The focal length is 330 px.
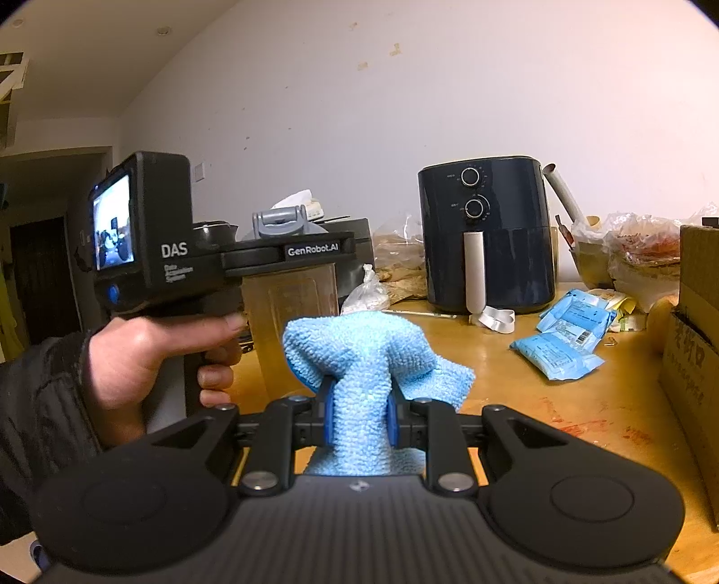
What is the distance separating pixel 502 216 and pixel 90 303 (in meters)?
3.995

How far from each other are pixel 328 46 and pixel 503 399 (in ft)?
4.560

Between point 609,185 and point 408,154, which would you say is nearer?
point 609,185

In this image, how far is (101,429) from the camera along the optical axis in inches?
5.58

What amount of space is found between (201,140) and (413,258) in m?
1.439

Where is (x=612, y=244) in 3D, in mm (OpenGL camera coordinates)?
(411, 96, -417)

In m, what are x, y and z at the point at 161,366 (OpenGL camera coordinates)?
(-0.115, -0.037, -0.169)

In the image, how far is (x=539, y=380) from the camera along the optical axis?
326 millimetres

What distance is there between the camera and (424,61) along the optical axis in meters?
0.906

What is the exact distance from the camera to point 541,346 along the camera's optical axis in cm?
36.3

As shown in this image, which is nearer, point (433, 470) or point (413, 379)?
point (433, 470)

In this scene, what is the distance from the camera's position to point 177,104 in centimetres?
162.8

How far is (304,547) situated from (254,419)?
0.174 ft

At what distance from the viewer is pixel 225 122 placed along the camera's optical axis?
1.436 metres

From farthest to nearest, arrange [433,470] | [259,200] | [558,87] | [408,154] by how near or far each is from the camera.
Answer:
[259,200]
[408,154]
[558,87]
[433,470]

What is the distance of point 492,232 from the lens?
54.3cm

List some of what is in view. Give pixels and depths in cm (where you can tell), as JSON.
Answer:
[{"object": "dark air fryer", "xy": [488, 234], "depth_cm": 54.5}, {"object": "clear container", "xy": [292, 315]}, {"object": "wooden table", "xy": [517, 387], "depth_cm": 32.5}, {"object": "light blue cloth", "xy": [364, 355], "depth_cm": 11.8}, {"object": "cardboard box", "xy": [697, 360]}]

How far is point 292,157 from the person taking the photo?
1.277 m
